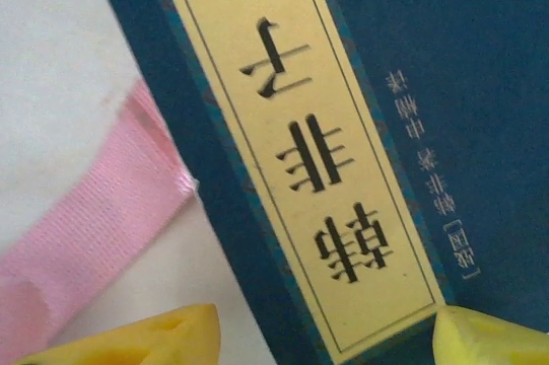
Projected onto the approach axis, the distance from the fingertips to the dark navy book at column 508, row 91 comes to 0.9 in.
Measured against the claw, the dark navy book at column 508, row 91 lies right.
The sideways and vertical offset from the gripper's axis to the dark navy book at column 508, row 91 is 1.6 in to the right and 2.0 in up.
